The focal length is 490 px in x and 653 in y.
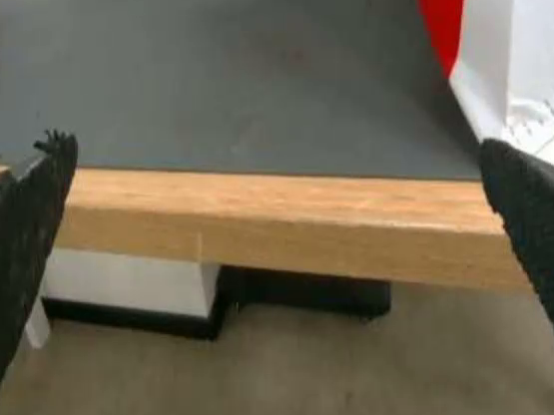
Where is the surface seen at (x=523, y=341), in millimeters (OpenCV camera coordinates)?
(558, 225, 1170)

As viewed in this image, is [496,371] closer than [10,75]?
No

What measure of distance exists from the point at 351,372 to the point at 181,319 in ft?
1.418

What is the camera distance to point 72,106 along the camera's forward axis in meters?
0.343

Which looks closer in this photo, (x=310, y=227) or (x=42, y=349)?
(x=310, y=227)

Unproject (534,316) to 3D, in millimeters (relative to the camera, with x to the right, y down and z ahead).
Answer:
(605, 190, 1213)

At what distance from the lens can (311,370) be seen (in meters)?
1.163

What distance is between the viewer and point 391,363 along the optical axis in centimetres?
115.9

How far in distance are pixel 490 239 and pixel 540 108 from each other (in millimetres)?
48

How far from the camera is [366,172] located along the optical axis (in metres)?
0.252

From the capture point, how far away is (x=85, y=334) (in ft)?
4.270

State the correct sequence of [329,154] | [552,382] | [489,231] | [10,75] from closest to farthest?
[489,231]
[329,154]
[10,75]
[552,382]

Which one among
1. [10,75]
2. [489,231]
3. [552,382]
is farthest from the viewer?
[552,382]

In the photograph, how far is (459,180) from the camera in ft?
0.793

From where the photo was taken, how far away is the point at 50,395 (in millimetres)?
1183

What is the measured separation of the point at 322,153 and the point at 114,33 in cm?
27.7

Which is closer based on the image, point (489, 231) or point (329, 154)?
point (489, 231)

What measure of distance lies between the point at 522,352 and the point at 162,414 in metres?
0.814

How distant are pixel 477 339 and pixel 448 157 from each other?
1.032 m

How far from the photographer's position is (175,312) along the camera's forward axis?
4.147 feet

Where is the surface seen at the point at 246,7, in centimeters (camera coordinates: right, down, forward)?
(-3.0, -14.5, 46.0)

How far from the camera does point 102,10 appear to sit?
1.676ft

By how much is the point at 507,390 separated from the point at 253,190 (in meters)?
1.019
